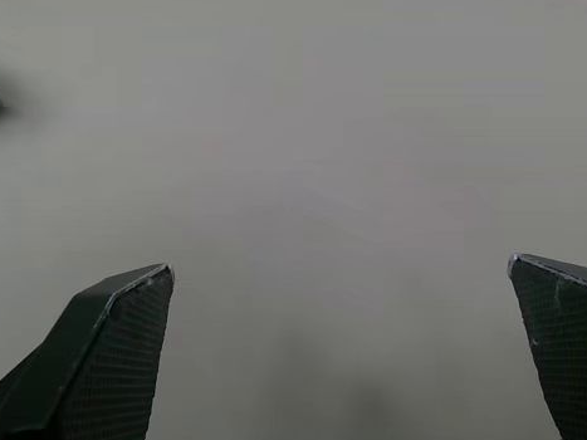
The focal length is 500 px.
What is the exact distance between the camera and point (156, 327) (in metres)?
0.09

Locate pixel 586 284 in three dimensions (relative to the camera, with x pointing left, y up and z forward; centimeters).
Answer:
(-4.5, -1.0, 7.5)

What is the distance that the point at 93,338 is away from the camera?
6.6 centimetres

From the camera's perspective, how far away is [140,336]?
83mm

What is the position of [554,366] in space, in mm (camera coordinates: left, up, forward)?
(-45, -25, 83)

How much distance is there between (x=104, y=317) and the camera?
70 mm

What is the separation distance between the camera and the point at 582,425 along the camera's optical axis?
75mm

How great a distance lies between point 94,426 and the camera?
6.4 cm

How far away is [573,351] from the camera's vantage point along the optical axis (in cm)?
7.8

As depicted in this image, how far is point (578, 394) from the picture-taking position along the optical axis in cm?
7.6

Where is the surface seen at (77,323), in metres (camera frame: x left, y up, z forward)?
(0.030, -0.014, 0.068)

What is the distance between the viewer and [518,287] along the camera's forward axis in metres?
0.10
